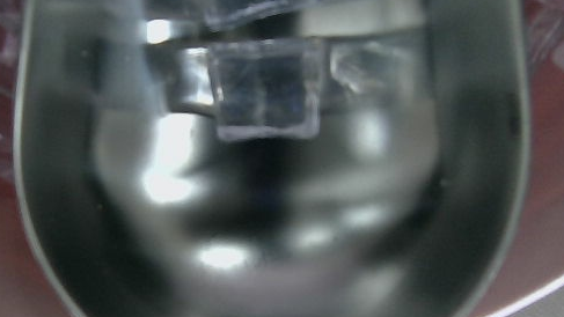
Looking at the picture, what's the actual width of the ice located at (268, 81)?
Answer: 2.4cm
What is the depth value of the ice located at (268, 81)?
[A] 8.0cm
[B] 12.0cm
Answer: [B]
